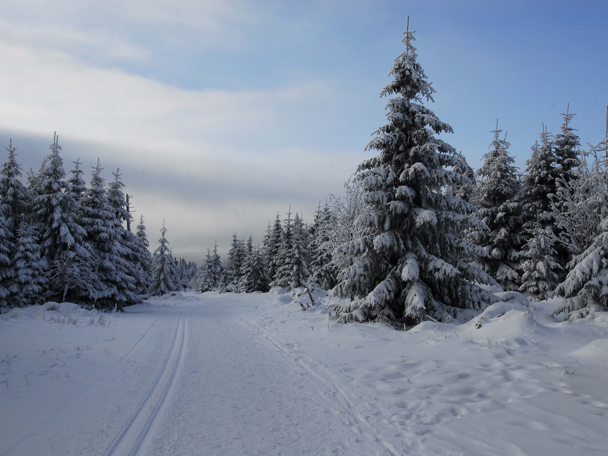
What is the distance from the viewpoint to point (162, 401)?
5.96 m

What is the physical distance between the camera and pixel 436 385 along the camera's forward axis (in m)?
6.14

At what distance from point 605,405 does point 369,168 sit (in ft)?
30.9

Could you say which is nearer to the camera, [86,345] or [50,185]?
[86,345]

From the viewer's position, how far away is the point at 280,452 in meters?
4.20

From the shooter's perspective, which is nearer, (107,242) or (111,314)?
(111,314)

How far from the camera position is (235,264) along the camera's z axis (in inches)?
2155

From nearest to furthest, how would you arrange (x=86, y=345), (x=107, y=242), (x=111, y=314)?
(x=86, y=345), (x=111, y=314), (x=107, y=242)

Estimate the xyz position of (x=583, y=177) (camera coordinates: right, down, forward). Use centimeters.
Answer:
(913, -166, 1160)

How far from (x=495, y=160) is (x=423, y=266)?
16935mm

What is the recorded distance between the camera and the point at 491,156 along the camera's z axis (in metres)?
25.8

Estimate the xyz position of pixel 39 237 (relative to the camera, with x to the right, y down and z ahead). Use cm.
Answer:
(-1590, 60, 2215)

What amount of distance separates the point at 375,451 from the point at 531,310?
23.0 feet

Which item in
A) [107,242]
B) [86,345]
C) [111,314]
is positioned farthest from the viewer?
[107,242]

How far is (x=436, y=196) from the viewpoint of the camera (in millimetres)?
12127

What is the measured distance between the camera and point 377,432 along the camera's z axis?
464cm

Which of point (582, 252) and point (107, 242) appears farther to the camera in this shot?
point (107, 242)

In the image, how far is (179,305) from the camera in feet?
102

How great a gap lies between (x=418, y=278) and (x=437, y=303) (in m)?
1.37

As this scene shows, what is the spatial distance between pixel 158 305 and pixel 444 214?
2517cm

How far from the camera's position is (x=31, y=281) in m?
20.9

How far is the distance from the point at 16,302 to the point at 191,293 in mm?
37368

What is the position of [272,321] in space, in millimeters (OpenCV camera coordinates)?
(-1319, 4036, 15576)
